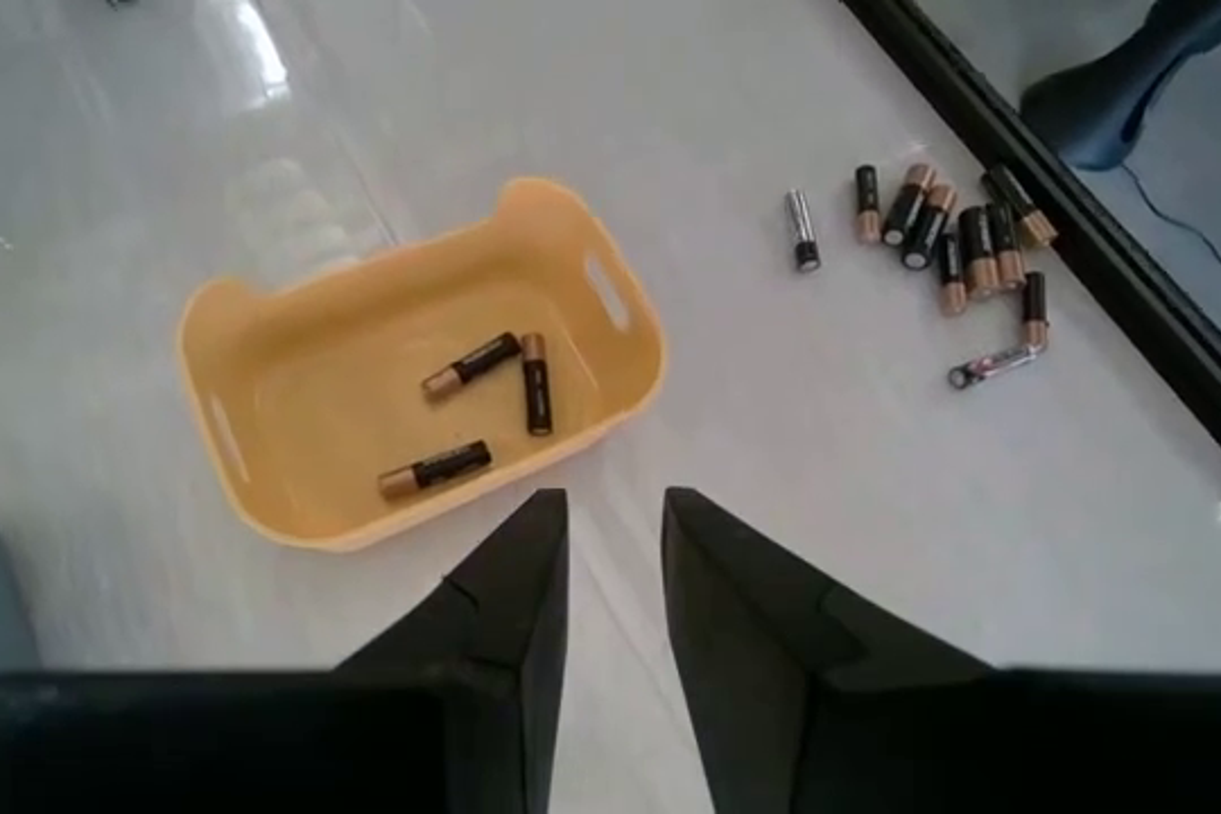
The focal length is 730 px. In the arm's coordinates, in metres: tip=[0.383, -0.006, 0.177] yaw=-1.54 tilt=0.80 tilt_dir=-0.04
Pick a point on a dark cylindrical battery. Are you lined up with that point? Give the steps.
Dark cylindrical battery: at (905, 206)
Spot straight below the gripper: (541, 660)
Offset right in the image ≈ 0.180 m
Offset up in the image ≈ 0.217 m
Image right, in the arm's axes = (cos(yaw), sin(yaw)) = (cos(-1.54), sin(-1.54)) = (0.031, -1.000)
Image up, in the arm's axes = (-sin(yaw), cos(yaw)) = (1.000, 0.031)
Move = offset right × image right + offset up × image up = 0.180 × (0.031, -1.000) + 0.217 × (1.000, 0.031) = (0.223, -0.173) m
Target = tip + move = (0.383, -0.006) + (0.223, -0.173) = (0.606, -0.179) m
Distance to move = √(0.223² + (-0.173)²) = 0.282 m
Lined up (within 0.02 m)? 0.282 ≥ 0.02, so no
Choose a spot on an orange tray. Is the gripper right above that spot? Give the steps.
Orange tray: at (308, 360)
Spot straight below the gripper: (541, 660)
Offset right in the image ≈ -0.097 m
Offset up in the image ≈ 0.112 m
Image right, in the arm's axes = (cos(yaw), sin(yaw)) = (cos(-1.54), sin(-1.54)) = (0.031, -1.000)
Image up, in the arm's axes = (-sin(yaw), cos(yaw)) = (1.000, 0.031)
Move = offset right × image right + offset up × image up = -0.097 × (0.031, -1.000) + 0.112 × (1.000, 0.031) = (0.109, 0.100) m
Target = tip + move = (0.383, -0.006) + (0.109, 0.100) = (0.492, 0.094) m
Distance to move = √(0.109² + 0.100²) = 0.148 m
Lined up (within 0.02 m)? 0.148 ≥ 0.02, so no
